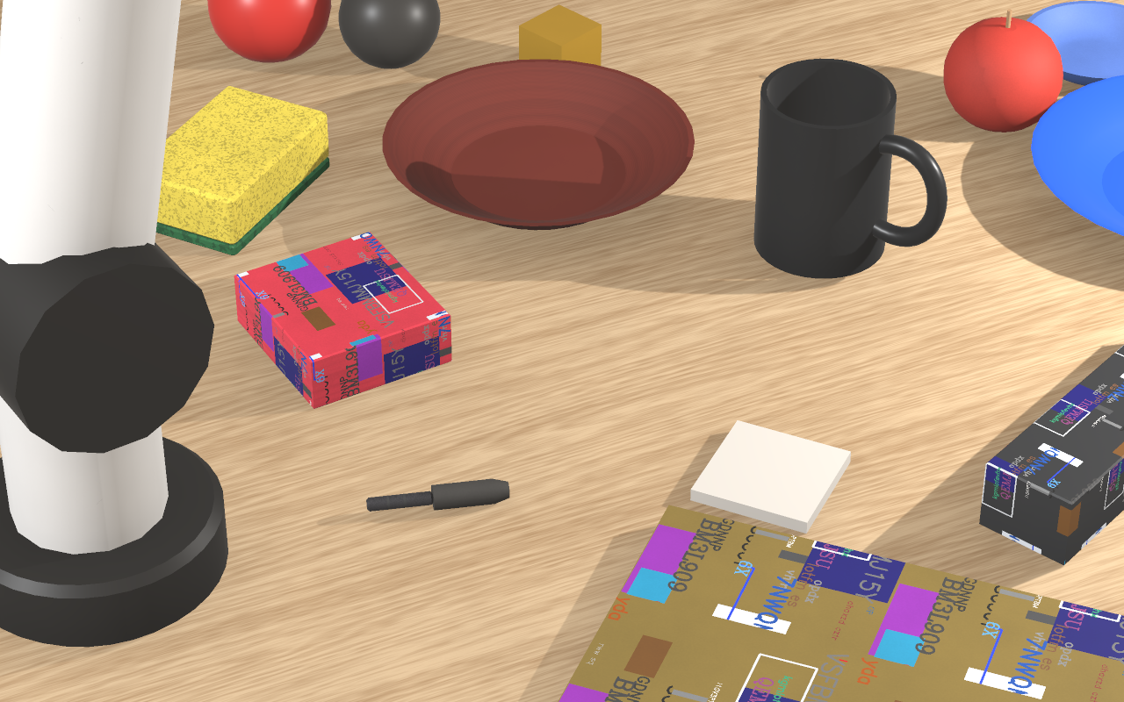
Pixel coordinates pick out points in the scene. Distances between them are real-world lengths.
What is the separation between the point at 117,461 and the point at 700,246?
386mm

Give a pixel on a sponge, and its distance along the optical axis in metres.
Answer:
(238, 168), 1.484 metres

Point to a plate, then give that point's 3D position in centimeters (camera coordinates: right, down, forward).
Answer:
(538, 143), at (-1.2, -11.1, 155.9)

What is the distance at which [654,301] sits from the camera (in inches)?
57.03

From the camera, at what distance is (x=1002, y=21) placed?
5.104 feet

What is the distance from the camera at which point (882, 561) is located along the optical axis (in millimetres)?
1271

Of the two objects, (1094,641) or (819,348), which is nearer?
(1094,641)

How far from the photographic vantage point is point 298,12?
5.244 ft

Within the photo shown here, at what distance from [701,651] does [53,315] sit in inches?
12.04

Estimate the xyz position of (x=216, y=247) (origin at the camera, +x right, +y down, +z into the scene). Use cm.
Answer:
(-17.6, -5.3, 148.2)

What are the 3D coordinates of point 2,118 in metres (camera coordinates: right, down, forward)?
(-0.220, -0.091, 1.141)

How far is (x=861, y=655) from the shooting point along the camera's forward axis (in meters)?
1.222

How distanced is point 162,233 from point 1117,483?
20.06 inches

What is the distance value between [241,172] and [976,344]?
38.1 centimetres

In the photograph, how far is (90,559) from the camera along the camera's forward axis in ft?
4.055

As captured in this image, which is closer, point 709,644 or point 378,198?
point 709,644

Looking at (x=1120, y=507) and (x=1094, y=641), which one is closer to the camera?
(x=1094, y=641)

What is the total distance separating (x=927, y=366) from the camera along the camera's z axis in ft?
4.609

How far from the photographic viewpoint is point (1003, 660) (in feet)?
4.000
